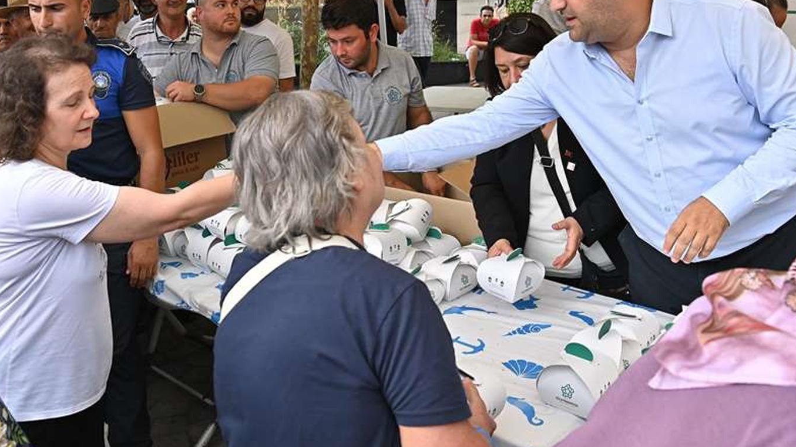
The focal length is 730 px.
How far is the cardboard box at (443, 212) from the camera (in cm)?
273.0
